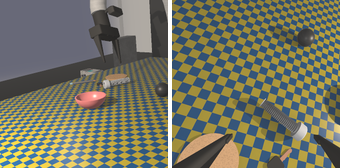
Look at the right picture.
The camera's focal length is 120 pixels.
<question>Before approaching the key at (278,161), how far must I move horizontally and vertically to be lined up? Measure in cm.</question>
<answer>0.9 cm to the right, 6.8 cm down</answer>
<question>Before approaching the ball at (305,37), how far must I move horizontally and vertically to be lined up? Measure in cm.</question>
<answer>7.3 cm to the right, 17.1 cm up</answer>
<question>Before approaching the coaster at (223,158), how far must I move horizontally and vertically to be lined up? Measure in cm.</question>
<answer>7.8 cm to the left, 5.2 cm down</answer>
